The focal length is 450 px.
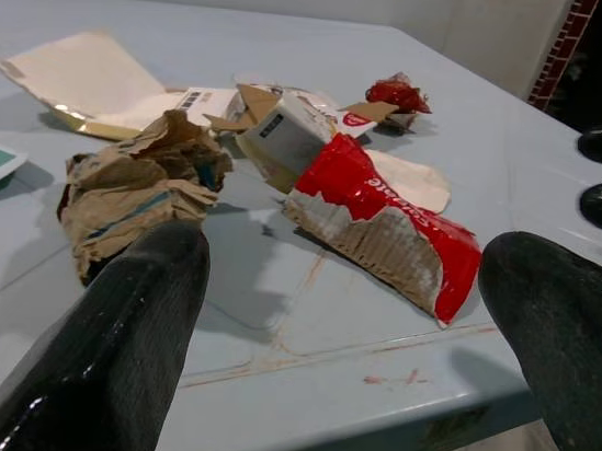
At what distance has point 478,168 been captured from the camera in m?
0.38

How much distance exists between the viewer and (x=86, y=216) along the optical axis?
0.18 m

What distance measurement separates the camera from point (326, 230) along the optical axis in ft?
0.81

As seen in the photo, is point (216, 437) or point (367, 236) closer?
point (216, 437)

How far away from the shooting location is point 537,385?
80 mm

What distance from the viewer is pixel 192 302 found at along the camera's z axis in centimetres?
9.0

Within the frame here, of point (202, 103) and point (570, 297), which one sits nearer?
point (570, 297)

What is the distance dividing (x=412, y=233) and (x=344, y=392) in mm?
91

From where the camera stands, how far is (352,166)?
249mm

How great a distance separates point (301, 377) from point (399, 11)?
88.0cm

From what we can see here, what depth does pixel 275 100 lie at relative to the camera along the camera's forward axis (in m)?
0.39

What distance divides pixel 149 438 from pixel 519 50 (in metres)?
1.16

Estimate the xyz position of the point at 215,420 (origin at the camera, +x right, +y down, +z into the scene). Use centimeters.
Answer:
(-3.0, 6.9, 16.0)

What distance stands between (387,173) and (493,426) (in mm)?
171

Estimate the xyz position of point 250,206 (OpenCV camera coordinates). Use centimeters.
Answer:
(-3.1, -1.2, 27.3)

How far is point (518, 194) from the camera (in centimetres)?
34.9

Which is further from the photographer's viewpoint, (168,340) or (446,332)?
(446,332)

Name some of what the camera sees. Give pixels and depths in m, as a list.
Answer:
- brown paper [136, 183]: 0.172 m
